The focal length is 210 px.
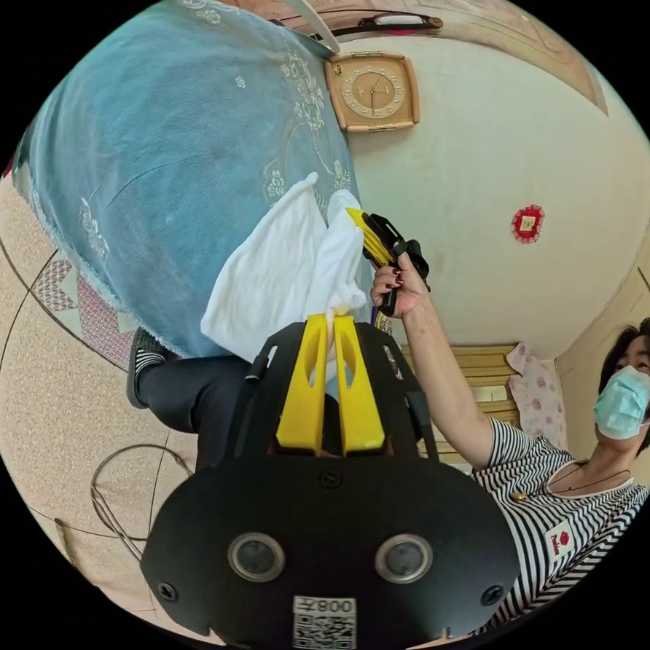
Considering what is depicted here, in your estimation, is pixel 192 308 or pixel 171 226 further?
pixel 192 308

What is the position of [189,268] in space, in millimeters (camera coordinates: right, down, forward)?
(-200, -82, 256)

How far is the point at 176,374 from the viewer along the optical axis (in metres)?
0.399

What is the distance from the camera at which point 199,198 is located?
0.212m

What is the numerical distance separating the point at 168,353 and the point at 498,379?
3.569 meters

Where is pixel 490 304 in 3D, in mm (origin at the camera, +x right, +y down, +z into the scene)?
(1993, -247, 1967)

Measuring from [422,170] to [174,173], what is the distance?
1.634 m

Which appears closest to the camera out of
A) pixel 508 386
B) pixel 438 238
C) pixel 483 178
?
pixel 483 178

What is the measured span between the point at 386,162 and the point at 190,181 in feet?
5.008

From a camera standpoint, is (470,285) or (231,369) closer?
(231,369)

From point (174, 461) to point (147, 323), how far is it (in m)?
0.948

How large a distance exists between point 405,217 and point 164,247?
1.745 meters

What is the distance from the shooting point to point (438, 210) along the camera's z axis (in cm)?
135.9

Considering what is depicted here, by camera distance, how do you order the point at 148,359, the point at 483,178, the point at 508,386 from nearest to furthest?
the point at 148,359, the point at 483,178, the point at 508,386

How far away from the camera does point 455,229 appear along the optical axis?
1.440 m

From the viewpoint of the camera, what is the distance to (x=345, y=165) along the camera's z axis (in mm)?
1032

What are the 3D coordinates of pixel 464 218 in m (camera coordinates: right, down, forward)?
(1.169, -0.897, 1.335)

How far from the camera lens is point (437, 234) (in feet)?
5.034

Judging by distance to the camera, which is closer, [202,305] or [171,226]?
[171,226]

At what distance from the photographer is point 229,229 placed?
0.270 meters

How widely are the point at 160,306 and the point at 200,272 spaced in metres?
0.184

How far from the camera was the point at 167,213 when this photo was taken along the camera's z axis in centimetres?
19.0

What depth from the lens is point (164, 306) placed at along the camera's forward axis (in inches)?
13.61
